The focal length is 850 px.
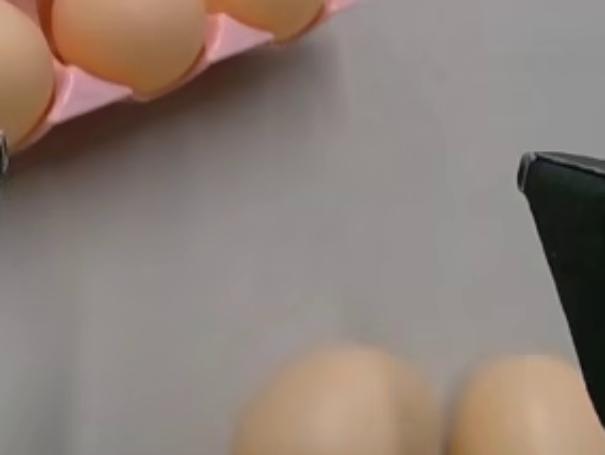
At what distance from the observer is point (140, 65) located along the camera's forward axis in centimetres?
20.1

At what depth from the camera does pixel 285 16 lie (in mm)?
226

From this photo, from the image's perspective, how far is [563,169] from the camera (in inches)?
3.83

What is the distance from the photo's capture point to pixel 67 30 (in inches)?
7.87

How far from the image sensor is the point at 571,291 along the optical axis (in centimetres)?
9.8
